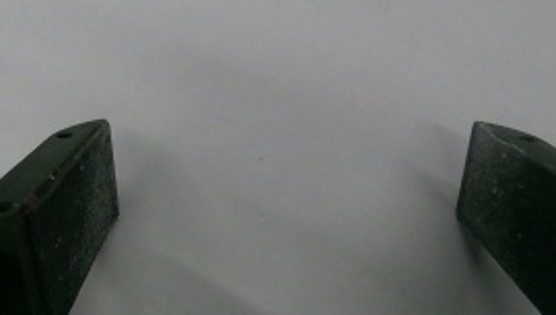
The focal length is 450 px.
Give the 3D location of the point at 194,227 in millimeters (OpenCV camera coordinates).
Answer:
(-19, 15, 100)

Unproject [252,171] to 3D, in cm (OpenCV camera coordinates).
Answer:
(-0.6, 0.3, 10.6)

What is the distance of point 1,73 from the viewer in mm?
111

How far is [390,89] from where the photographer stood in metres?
0.118

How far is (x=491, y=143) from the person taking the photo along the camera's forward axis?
0.275ft

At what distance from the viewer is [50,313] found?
63 mm

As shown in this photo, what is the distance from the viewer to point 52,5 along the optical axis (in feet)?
0.397

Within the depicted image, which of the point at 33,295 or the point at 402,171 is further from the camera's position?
the point at 402,171

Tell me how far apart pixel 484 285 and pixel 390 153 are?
3.5 cm

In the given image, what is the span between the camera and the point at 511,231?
8.0 centimetres

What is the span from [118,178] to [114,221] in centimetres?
1.0

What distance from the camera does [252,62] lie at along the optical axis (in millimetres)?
118

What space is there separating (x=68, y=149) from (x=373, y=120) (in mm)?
72

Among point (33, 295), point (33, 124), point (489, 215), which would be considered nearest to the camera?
point (33, 295)

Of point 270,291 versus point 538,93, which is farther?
point 538,93

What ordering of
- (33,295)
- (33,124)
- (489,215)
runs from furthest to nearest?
(33,124)
(489,215)
(33,295)

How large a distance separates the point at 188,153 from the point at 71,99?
0.112ft

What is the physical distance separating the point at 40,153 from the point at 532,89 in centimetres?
11.9

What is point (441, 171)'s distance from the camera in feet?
0.361

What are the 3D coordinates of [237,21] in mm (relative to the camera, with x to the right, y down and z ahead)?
(-11, -38, 123)

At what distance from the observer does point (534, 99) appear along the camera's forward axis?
0.395 feet

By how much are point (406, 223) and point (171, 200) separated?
0.054 meters

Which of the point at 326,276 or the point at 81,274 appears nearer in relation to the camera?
the point at 81,274
